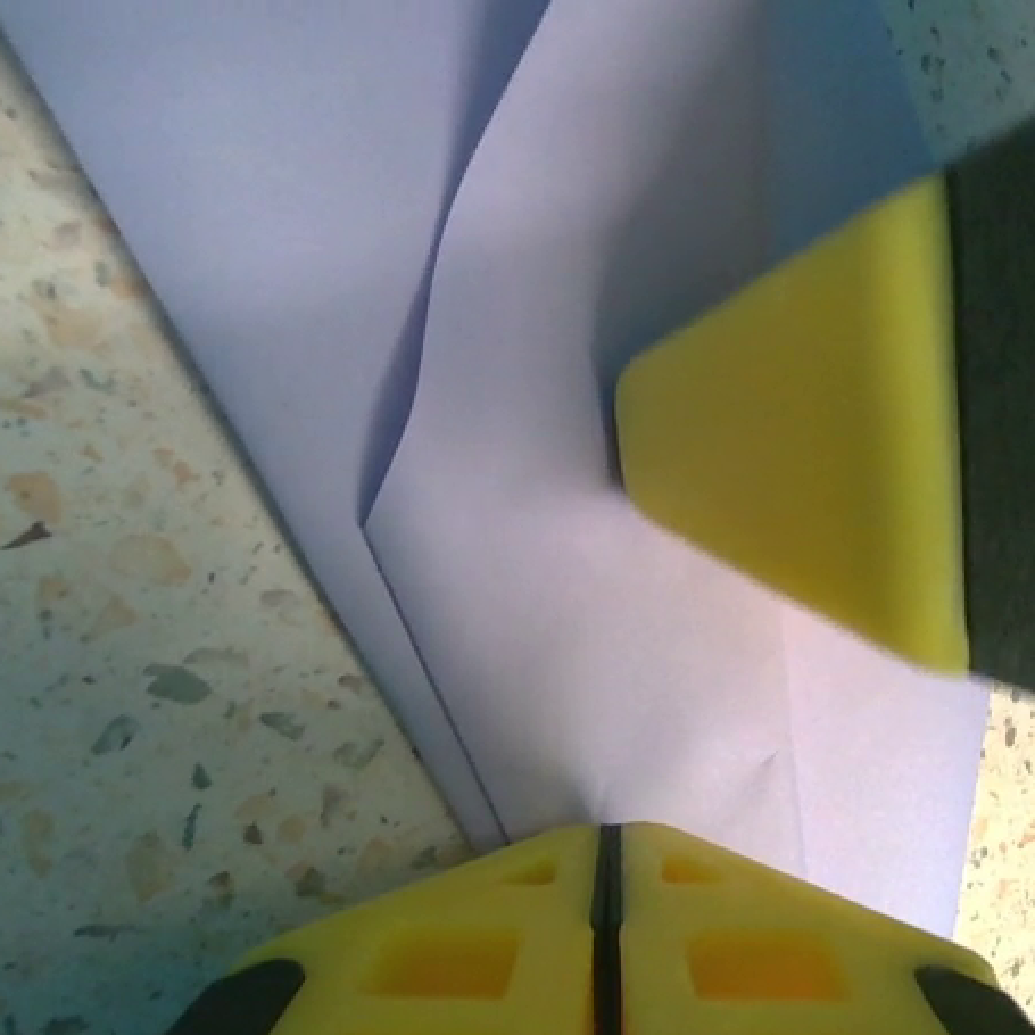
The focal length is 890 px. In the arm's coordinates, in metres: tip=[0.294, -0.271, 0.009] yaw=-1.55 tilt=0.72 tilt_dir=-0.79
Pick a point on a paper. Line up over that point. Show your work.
Paper: pixel (581, 669)
Going straight down, the gripper lands at: (595, 864)
Error right in the picture ≈ -0.003 m
Error up in the picture ≈ 0.021 m
Picture right, in the arm's axes = (cos(yaw), sin(yaw)) = (cos(-1.55), sin(-1.55)) = (0.021, -1.000)
Picture up, in the arm's axes = (-sin(yaw), cos(yaw)) = (1.000, 0.021)
Move = error right × picture right + error up × picture up = -0.003 × (0.021, -1.000) + 0.021 × (1.000, 0.021) = (0.021, 0.003) m
Target = tip + move = (0.294, -0.271) + (0.021, 0.003) = (0.315, -0.268) m
Length of the move = √(0.021² + 0.003²) = 0.021 m
Lined up to begin with (within 0.02 m)? 0.021 ≥ 0.02, so no
